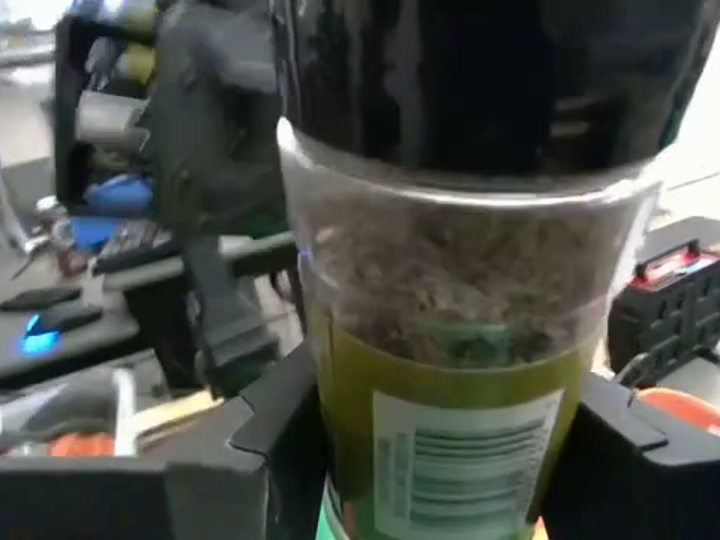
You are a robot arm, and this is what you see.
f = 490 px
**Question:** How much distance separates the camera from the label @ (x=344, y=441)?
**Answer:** 75mm

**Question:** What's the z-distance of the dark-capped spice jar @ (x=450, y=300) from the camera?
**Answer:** 54mm

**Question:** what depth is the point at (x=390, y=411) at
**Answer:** 65mm

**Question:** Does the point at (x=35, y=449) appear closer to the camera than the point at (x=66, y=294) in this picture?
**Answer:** Yes

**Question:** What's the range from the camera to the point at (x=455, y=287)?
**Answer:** 53mm

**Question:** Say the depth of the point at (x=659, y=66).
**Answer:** 43mm

